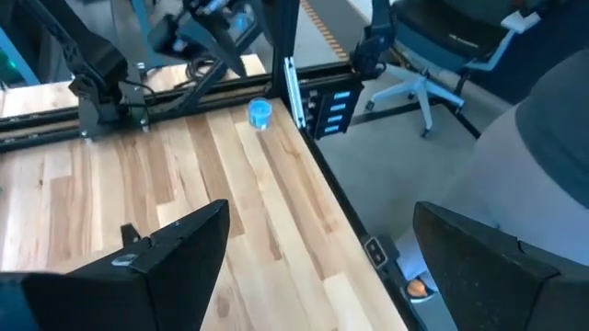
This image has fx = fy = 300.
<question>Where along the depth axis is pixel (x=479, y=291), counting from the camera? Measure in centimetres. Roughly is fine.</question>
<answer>That's 8 cm.</answer>
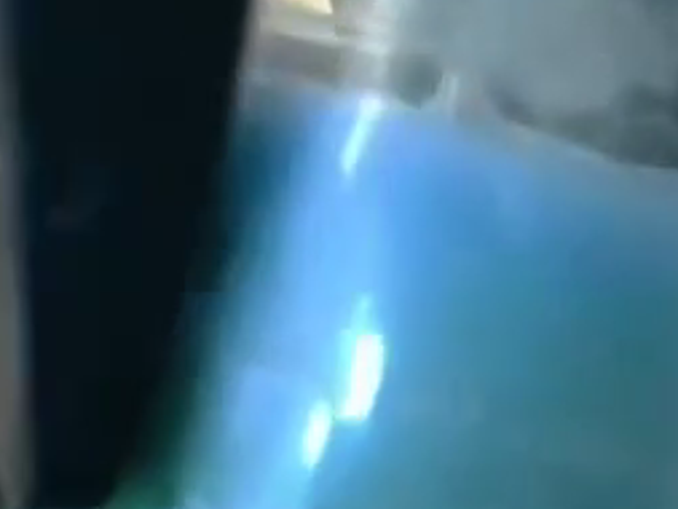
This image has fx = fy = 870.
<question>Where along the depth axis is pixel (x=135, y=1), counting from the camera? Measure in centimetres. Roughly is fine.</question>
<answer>That's 3 cm.</answer>
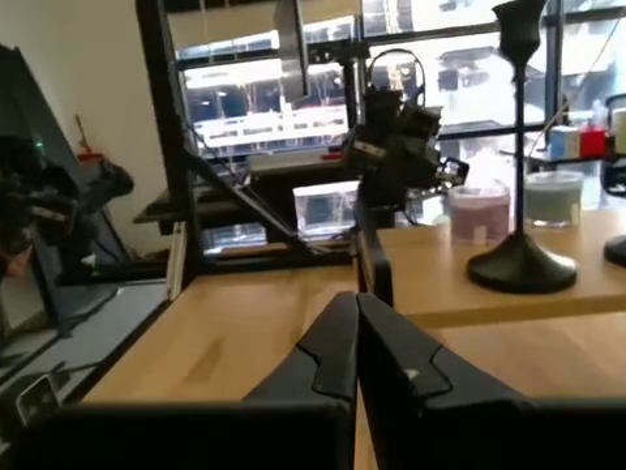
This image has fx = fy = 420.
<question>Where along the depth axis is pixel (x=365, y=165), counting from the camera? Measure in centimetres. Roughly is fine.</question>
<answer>That's 59 cm.</answer>
